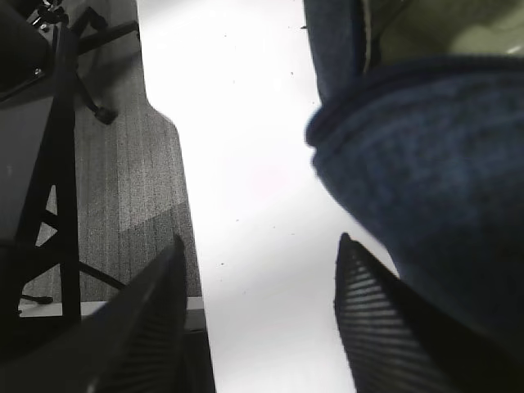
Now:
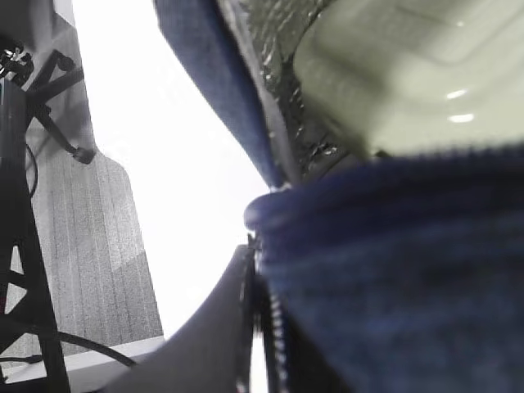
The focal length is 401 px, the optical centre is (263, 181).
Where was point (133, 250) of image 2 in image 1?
[142, 214]
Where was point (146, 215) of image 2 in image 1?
[191, 171]
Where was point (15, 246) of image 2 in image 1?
[54, 186]
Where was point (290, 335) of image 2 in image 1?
on the gripper
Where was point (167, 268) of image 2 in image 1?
[209, 222]
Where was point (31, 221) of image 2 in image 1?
[71, 164]
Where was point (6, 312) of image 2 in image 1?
[37, 245]
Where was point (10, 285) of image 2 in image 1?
[42, 224]
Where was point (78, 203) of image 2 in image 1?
[94, 161]
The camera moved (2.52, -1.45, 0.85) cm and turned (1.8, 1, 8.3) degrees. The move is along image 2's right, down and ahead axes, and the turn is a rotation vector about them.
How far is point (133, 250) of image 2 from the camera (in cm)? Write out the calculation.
In image 1: (142, 214)
Lens distortion: small
With the camera's turn undone = (142, 214) rotated by (-1.8, -1, -8.3) degrees = (141, 245)
Parallax in x = 141 - 133 = 8 px, too small to triangulate
Depth by eye ≈ 129.9 cm
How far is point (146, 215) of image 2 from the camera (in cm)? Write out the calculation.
In image 1: (191, 171)
Lens distortion: small
With the camera's turn undone = (191, 171) rotated by (-1.8, -1, -8.3) degrees = (184, 195)
Parallax in x = 184 - 146 = 38 px
Pixels from centre = 184 - 263 = -79 px
Depth = (focal length · move right - pixels from centre · move ahead) / parallax = (401 · 2.52 - (-79) · 0.85) / 38 = (1010.52 - (-67.15)) / 38 = 1077.67 / 38 = 28.4 cm
